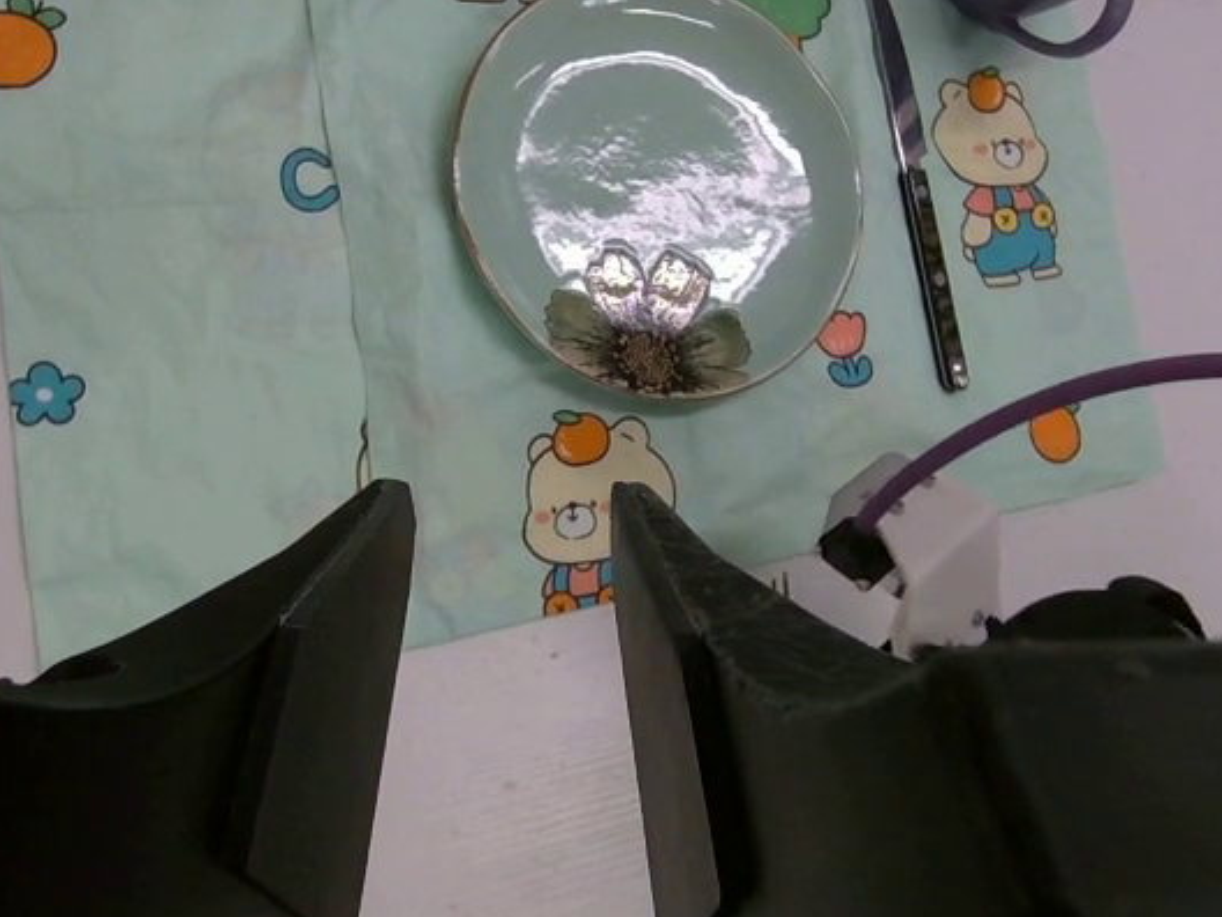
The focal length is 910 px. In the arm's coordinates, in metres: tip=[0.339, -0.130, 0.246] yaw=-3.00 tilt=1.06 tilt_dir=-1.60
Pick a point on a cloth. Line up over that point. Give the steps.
Cloth: at (188, 392)
Going straight down, the gripper lands at: (364, 522)
Gap right in the picture: about -0.070 m
Gap up in the picture: about 0.050 m
Picture right, in the arm's axes = (cos(yaw), sin(yaw)) = (cos(-3.00), sin(-3.00)) = (-0.990, -0.141)
Picture up, in the arm's axes = (-sin(yaw), cos(yaw)) = (0.141, -0.990)
Move = gap right * picture right + gap up * picture up = -0.070 * (-0.990, -0.141) + 0.050 * (0.141, -0.990) = (0.076, -0.040) m
Goal = tip + move = (0.339, -0.130) + (0.076, -0.040) = (0.415, -0.170) m
Length of the move = sqrt(0.076^2 + (-0.040)^2) = 0.086 m
Lined up before the move (within 0.02 m)? 0.086 >= 0.02, so no
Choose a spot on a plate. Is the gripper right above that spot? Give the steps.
Plate: at (656, 165)
Going straight down, the gripper lands at: (364, 522)
Gap right in the picture: about 0.129 m
Gap up in the picture: about 0.164 m
Picture right, in the arm's axes = (cos(yaw), sin(yaw)) = (cos(-3.00), sin(-3.00)) = (-0.990, -0.141)
Picture up, in the arm's axes = (-sin(yaw), cos(yaw)) = (0.141, -0.990)
Move = gap right * picture right + gap up * picture up = 0.129 * (-0.990, -0.141) + 0.164 * (0.141, -0.990) = (-0.105, -0.181) m
Goal = tip + move = (0.339, -0.130) + (-0.105, -0.181) = (0.234, -0.311) m
Length of the move = sqrt((-0.105)^2 + (-0.181)^2) = 0.209 m
Lined up (within 0.02 m)? 0.209 >= 0.02, so no
